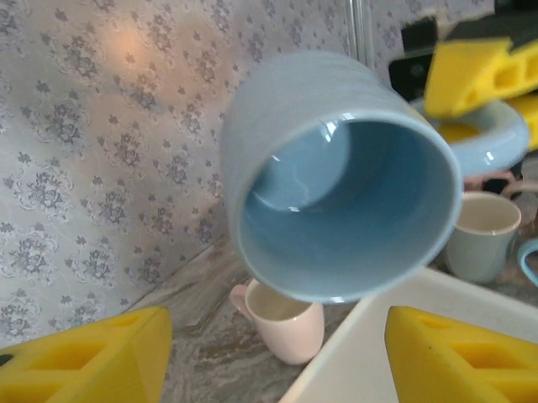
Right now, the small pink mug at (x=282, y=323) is 10 in from the gripper tips.
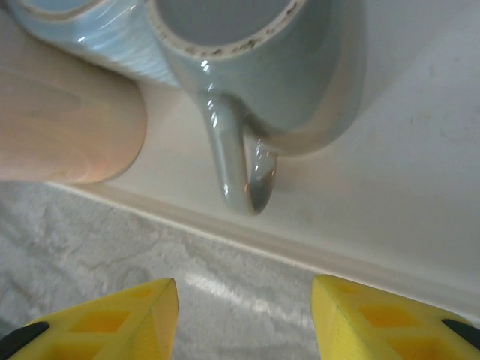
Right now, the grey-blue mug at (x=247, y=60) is 3 in from the gripper tips.
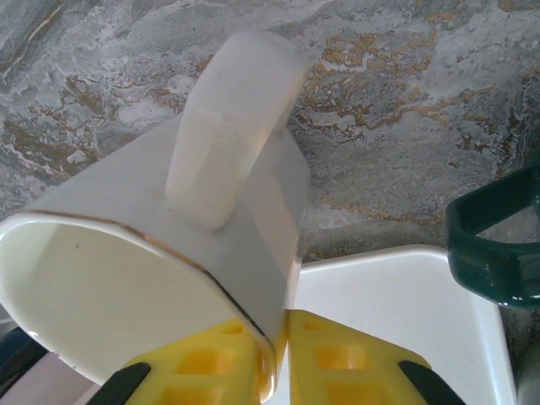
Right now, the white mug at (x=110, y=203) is 2 in from the gripper tips.
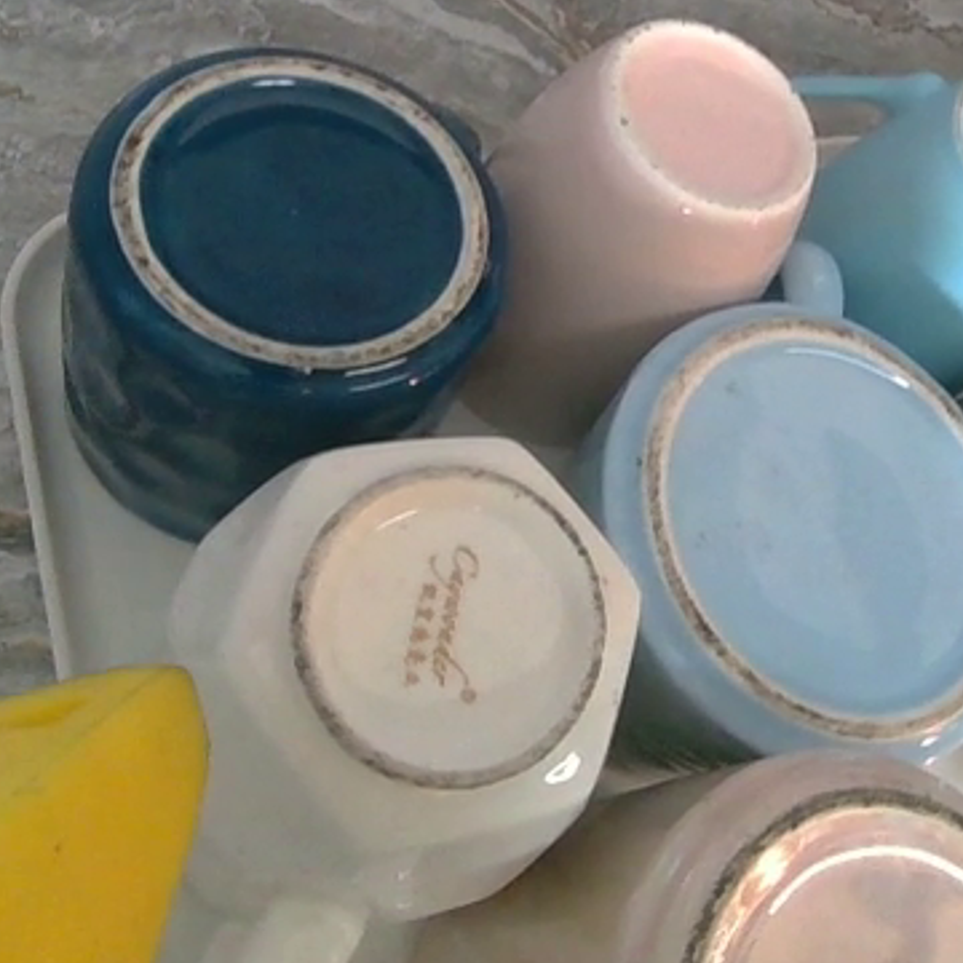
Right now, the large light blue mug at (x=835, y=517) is 5 in from the gripper tips.
